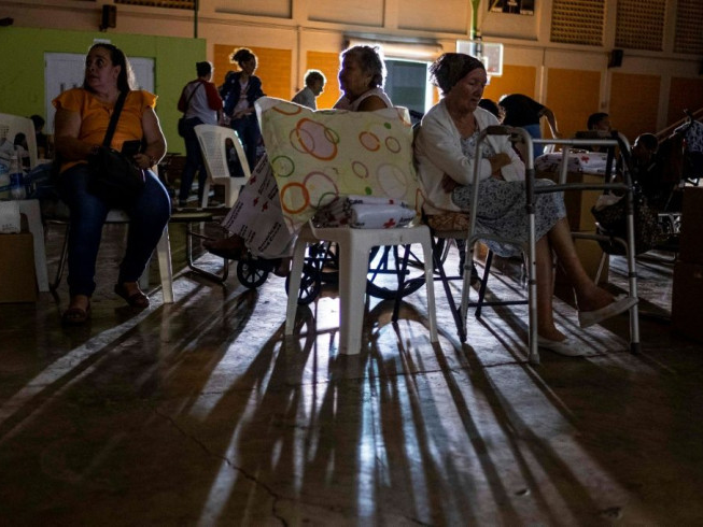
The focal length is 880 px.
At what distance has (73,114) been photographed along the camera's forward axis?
4009 mm

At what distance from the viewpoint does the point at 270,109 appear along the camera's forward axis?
3403 mm

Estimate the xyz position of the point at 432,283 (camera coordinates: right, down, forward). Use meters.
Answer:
(0.32, 0.08, 3.52)

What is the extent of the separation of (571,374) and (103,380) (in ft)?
5.33

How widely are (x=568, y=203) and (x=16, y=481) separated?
12.6ft

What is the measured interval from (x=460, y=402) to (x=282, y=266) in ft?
6.96

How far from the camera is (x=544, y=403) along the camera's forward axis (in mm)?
2792

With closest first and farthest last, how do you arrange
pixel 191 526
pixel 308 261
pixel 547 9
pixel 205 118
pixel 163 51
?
pixel 191 526 → pixel 308 261 → pixel 205 118 → pixel 163 51 → pixel 547 9

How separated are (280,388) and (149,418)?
0.49 metres

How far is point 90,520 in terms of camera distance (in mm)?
1874

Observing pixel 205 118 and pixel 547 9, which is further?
pixel 547 9

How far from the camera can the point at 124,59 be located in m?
4.14

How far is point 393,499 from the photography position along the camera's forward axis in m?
2.02

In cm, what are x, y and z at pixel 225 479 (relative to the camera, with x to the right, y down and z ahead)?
(-30, 52, 211)

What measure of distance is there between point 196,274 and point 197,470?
3.06 m

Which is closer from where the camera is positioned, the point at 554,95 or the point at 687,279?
the point at 687,279

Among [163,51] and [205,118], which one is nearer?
[205,118]

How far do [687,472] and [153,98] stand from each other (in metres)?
3.03

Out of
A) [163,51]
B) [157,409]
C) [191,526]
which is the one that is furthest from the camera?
[163,51]

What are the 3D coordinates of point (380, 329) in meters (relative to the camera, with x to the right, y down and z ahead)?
(0.13, 0.29, 3.81)

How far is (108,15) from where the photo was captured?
13185 mm

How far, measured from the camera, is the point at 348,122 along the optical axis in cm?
355

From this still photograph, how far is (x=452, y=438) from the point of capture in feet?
8.03
